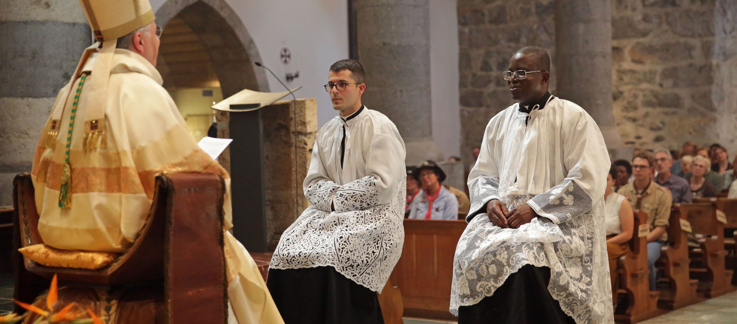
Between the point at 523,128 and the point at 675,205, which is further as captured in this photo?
the point at 675,205

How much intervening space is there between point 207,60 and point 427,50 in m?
3.49

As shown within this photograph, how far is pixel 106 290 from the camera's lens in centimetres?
221

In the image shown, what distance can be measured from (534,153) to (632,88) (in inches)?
378

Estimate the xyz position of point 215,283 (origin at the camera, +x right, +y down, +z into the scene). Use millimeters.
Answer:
(-449, 358, 2158)

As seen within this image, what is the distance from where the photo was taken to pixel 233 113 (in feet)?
18.0

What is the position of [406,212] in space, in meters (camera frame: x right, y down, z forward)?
(0.34, 0.46, 6.67)

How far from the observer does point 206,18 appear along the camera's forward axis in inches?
331

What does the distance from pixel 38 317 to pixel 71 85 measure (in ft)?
2.41

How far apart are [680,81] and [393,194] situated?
9659mm

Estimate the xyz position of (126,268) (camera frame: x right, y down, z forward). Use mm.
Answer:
(-713, 313, 2164)

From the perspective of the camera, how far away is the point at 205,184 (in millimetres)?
2115

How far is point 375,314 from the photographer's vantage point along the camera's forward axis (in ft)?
12.0

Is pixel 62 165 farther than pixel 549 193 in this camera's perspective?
No

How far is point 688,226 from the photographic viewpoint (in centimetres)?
601

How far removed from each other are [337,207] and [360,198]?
128 millimetres

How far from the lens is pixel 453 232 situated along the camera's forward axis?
17.4ft

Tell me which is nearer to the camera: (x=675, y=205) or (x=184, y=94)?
(x=675, y=205)

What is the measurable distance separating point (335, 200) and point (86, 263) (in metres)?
1.70

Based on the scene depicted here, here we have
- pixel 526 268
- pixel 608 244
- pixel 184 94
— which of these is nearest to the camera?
pixel 526 268

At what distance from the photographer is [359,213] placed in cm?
369

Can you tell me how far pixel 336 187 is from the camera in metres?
3.84

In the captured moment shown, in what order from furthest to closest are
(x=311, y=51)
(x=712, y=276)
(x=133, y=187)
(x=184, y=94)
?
(x=184, y=94)
(x=311, y=51)
(x=712, y=276)
(x=133, y=187)
